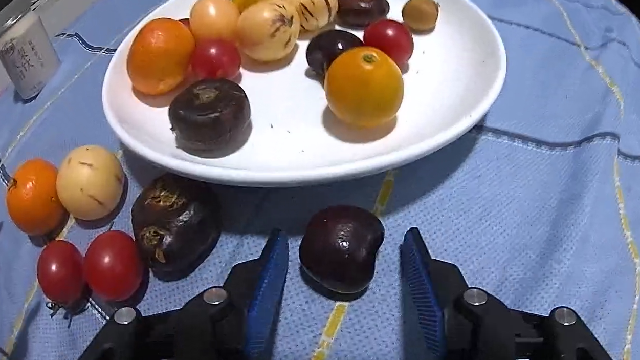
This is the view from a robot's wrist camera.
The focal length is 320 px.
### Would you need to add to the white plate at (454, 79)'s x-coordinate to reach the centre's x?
no

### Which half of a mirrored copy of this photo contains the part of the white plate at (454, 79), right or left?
left

